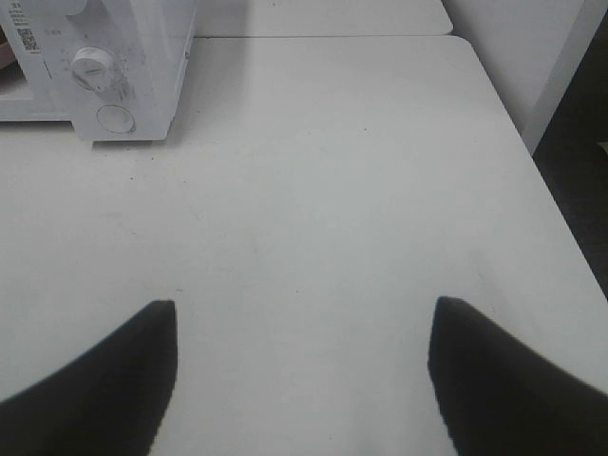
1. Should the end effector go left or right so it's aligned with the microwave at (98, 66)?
Left, that's it.
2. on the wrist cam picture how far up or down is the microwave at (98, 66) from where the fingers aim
Jog 1.6 inches up.
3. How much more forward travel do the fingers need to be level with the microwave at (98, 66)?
About 13.8 inches.
